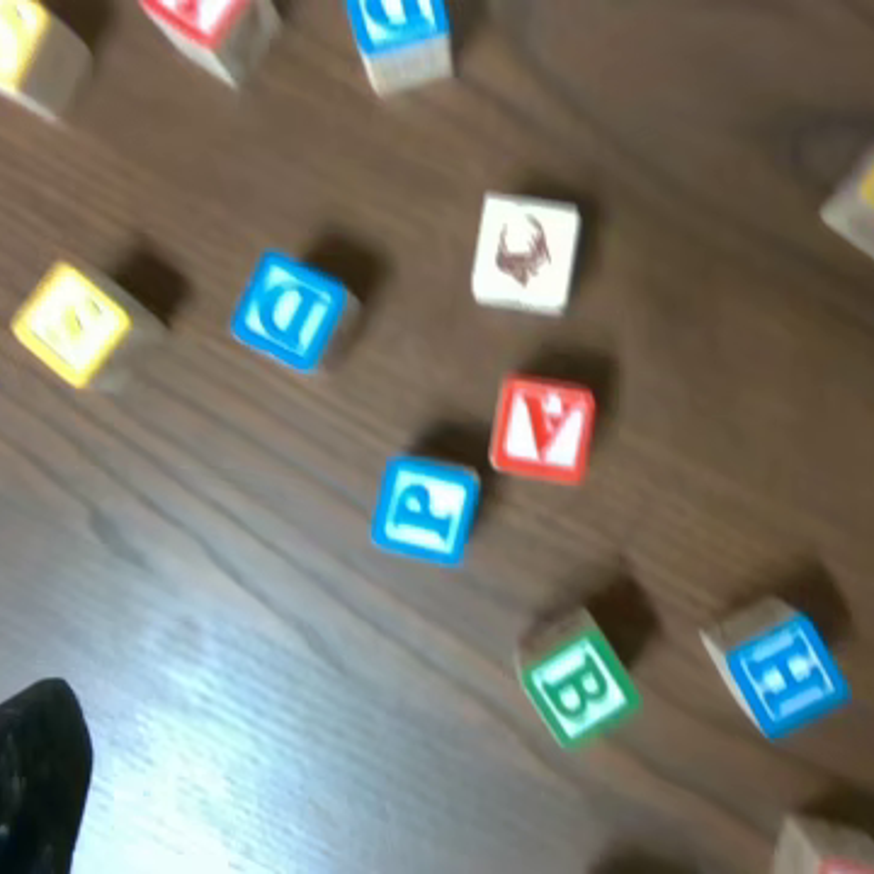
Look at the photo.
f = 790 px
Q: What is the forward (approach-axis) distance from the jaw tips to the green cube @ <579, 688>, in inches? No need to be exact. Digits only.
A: 5
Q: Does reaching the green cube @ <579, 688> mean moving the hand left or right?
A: right
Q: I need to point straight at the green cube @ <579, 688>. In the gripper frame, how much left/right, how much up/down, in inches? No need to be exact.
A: right: 2 and down: 4
